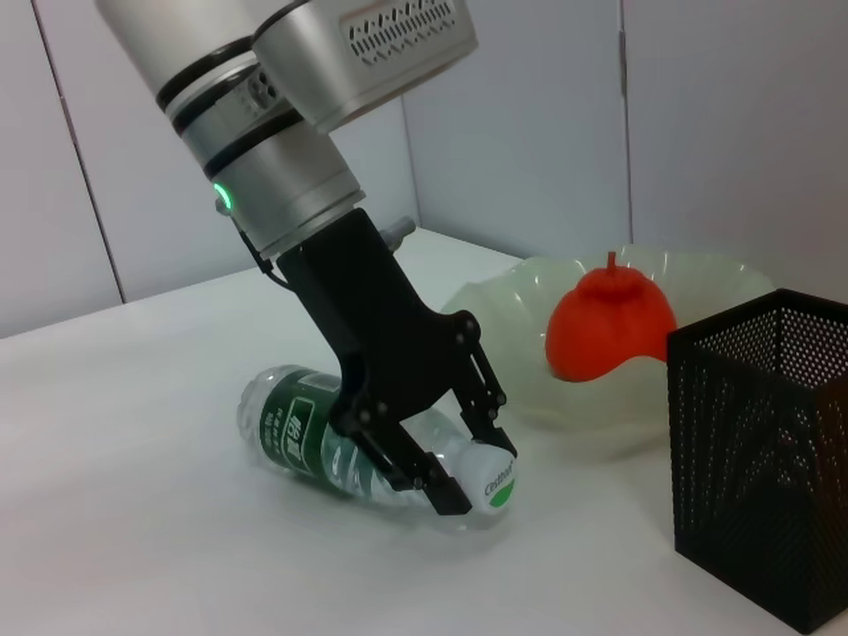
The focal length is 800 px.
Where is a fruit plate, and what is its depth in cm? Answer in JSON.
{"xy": [716, 284], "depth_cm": 55.7}
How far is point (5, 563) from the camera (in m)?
0.44
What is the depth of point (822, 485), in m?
0.30
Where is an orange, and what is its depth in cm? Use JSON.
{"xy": [608, 322], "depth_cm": 51.5}
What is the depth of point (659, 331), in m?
0.52
